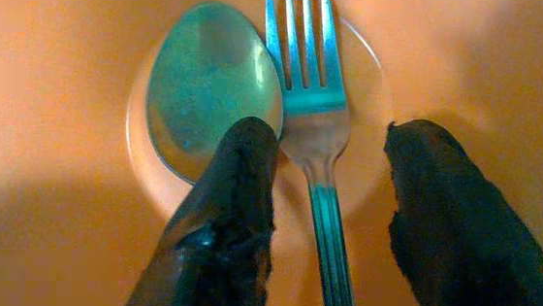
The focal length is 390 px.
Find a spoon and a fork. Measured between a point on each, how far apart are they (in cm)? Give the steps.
Spoon: pixel (214, 78), depth ≈ 12.2 cm
Fork: pixel (316, 123), depth ≈ 11.7 cm
Difference across the image ≈ 3.4 cm
Depth difference = 12.2 - 11.7 = 0.5 cm
Distance = √(difference across the image² + depth difference²) = √(3.4² + 0.5²) = 3.4 cm
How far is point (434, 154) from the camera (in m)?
0.080
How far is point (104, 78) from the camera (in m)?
0.121
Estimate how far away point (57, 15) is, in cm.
11.8
